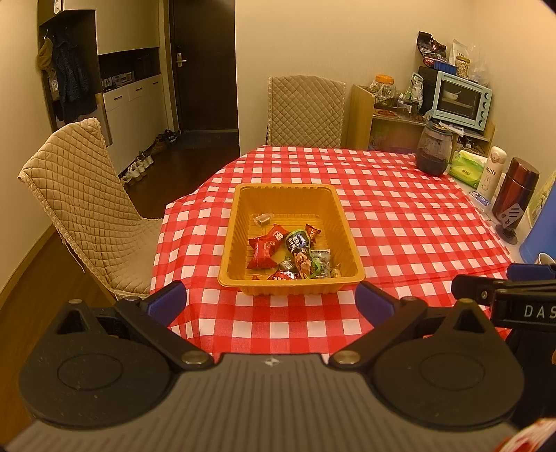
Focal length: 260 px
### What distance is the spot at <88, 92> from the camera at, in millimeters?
1583

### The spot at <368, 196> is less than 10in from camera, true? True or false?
False

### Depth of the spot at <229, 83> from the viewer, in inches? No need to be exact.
113

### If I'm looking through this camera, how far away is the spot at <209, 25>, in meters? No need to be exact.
2.46

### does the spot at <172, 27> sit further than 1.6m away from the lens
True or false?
True

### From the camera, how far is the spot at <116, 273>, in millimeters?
845

